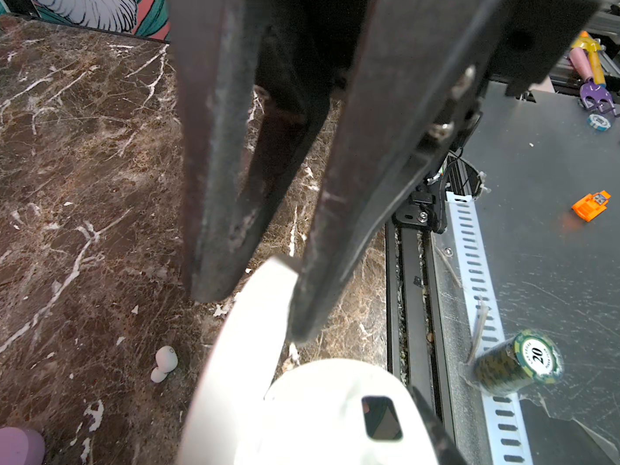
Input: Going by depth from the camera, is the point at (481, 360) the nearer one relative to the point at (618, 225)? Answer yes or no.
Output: Yes.
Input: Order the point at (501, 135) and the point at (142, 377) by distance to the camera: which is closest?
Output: The point at (142, 377).
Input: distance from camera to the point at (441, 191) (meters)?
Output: ~0.400 metres.
